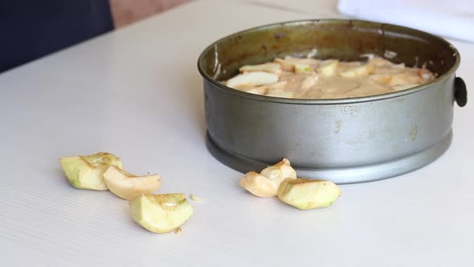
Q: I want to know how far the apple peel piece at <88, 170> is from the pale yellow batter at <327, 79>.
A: 28.0 cm.
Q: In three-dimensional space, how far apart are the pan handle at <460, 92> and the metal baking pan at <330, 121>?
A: 14.9 cm.
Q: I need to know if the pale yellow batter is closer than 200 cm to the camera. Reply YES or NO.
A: YES.
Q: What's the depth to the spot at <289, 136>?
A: 96.6 cm.
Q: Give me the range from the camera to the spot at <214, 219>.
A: 93.8 cm.
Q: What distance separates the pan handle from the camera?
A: 102.2 cm.
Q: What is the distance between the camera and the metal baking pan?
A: 95.0 cm.
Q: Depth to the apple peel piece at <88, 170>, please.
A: 98.3 cm.
